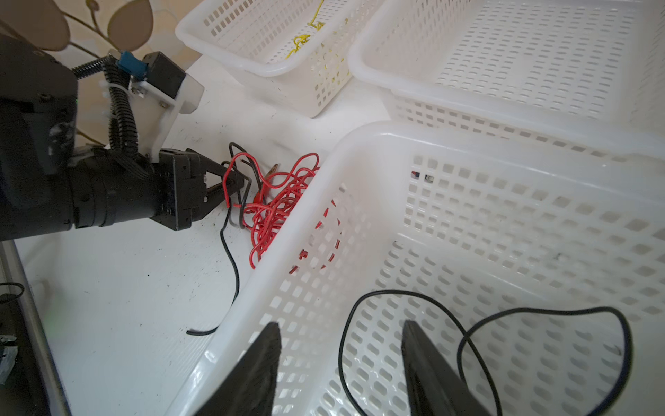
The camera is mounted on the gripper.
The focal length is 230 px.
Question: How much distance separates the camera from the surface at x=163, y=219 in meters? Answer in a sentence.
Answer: By my estimate, the surface at x=163, y=219 is 0.228 m from the camera.

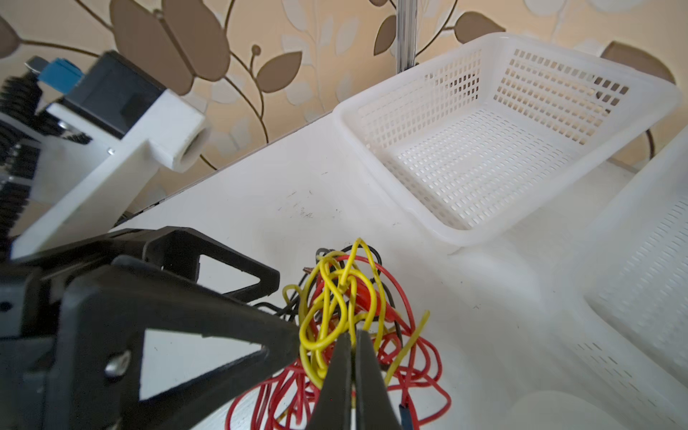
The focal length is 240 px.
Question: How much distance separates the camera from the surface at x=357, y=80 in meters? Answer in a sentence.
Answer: By my estimate, the surface at x=357, y=80 is 0.611 m from the camera.

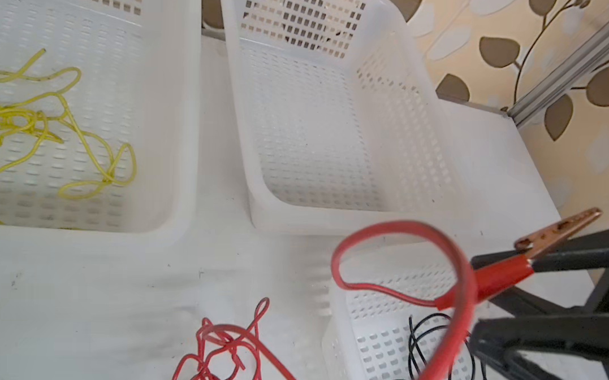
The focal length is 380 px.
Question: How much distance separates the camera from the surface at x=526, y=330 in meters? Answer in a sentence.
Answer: By my estimate, the surface at x=526, y=330 is 0.125 m from the camera.

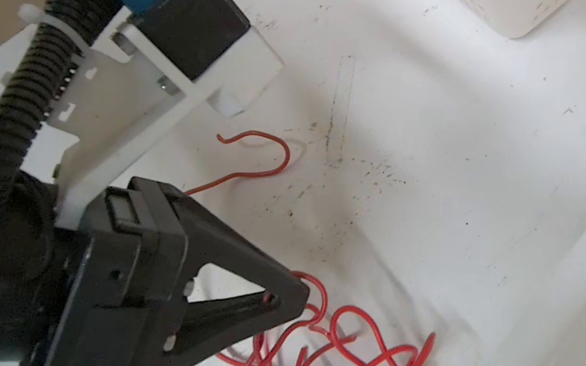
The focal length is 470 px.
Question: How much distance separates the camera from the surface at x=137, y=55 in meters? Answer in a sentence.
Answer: By my estimate, the surface at x=137, y=55 is 0.183 m from the camera.

